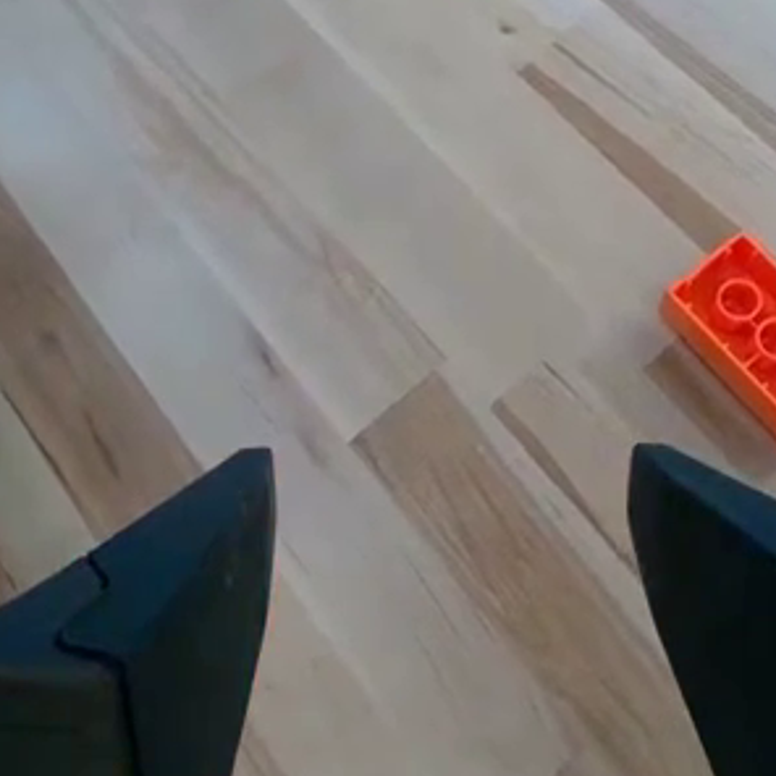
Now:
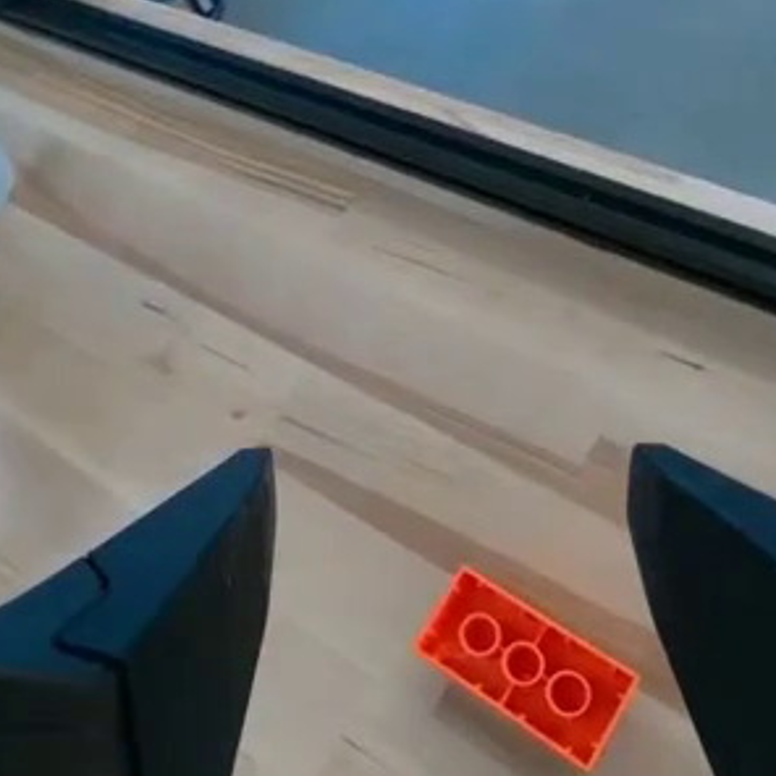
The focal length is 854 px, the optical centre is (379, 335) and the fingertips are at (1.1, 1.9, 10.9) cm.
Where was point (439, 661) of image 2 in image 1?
[689, 312]
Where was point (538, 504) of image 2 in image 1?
out of view
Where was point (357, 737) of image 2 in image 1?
[558, 365]
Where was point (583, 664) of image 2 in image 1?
out of view
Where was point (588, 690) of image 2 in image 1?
out of view
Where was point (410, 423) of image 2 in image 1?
[698, 91]
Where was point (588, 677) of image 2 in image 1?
out of view
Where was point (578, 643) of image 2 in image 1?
out of view
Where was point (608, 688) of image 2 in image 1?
out of view
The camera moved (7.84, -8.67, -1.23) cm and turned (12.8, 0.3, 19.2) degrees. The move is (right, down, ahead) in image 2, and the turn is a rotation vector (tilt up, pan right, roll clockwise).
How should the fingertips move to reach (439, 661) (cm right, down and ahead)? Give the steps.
Match in image 1: (689, 312)
Lens distortion: small
Without the rotation = (689, 312) rotated by (-12.8, -0.3, -19.2) degrees = (693, 400)
Disparity in y = 400 − 661 = -261 px
Pixels from centre = 400 − 335 = 65 px
Depth = (focal length × move down − pixels from centre × move ahead) / disparity = (854 × (-8.67) − 65 × (-1.23)) / (-261) = (-7404.18 − (-79.95)) / (-261) = -7324.23 / (-261) = 28.1 cm
Right of the camera = (x − centre x) × depth / focal length = (439 − 379) × 28.1 / 854 = 2.0 cm
Down from the camera = (y − centre y) × depth / focal length = (661 − 335) × 28.1 / 854 = 10.7 cm
Offset = (right, down, depth) − fingertips = (2.0, 10.7, 28.1) − (1.1, 1.9, 10.9) = (0.9, 8.8, 17.2) cm
Between the fingers? no
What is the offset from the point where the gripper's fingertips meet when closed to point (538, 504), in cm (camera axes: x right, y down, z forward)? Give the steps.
Match in image 1: out of view, so can't triangulate
Estimated depth ≈ 31.2 cm
Right of the camera = (x − centre x) × depth / focal length = (538 − 379) × 31.2 / 854 = 5.8 cm
Down from the camera = (y − centre y) × depth / focal length = (504 − 335) × 31.2 / 854 = 6.2 cm
Offset = (right, down, depth) − fingertips = (5.8, 6.2, 31.2) − (1.1, 1.9, 10.9) = (4.7, 4.3, 20.3) cm
Between the fingers? no
